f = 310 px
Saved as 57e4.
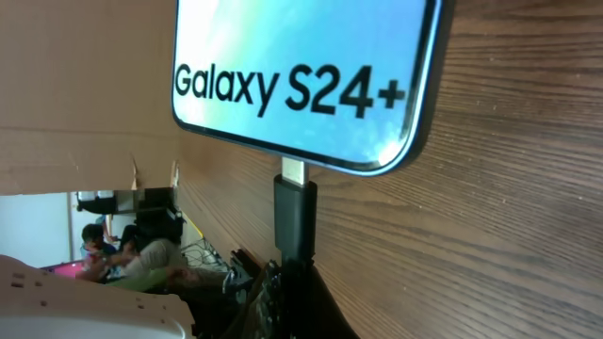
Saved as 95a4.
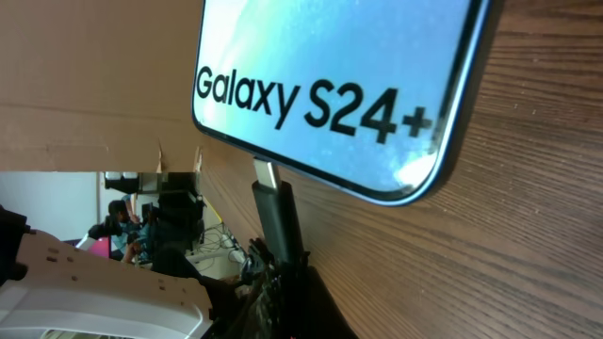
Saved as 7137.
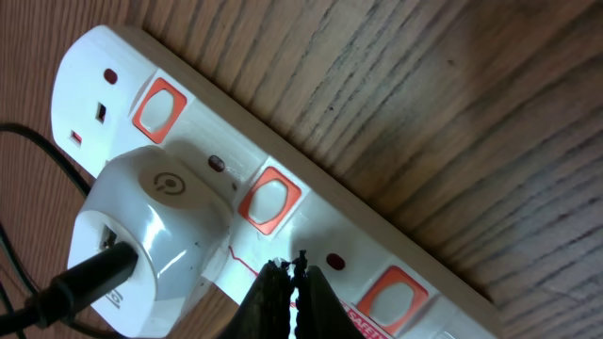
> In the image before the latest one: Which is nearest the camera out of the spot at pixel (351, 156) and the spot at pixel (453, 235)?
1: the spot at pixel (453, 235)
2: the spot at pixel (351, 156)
2
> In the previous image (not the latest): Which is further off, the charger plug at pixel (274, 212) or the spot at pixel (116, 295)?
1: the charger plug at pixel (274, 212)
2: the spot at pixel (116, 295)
2
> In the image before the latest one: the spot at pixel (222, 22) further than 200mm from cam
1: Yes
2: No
2
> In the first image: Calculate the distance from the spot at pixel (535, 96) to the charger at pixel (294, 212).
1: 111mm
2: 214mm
2
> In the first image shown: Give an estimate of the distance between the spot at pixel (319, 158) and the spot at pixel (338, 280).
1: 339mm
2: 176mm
1
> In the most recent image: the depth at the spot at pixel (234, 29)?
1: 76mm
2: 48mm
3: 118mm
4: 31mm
3
